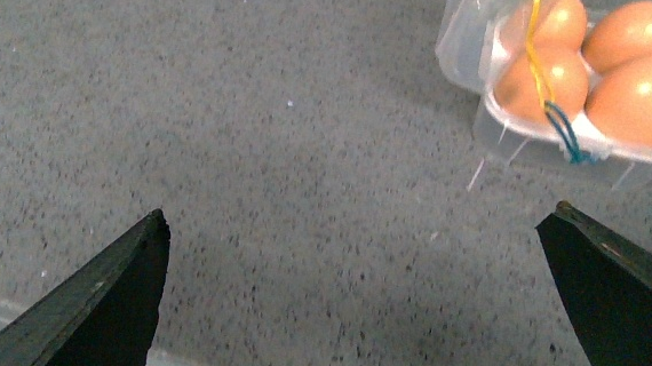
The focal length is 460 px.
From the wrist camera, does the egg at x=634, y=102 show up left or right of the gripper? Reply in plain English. Easy: right.
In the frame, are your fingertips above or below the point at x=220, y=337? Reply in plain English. In the frame, the fingertips are above the point at x=220, y=337.
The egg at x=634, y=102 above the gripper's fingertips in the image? Yes.
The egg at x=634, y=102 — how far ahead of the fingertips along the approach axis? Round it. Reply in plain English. About 11 centimeters.
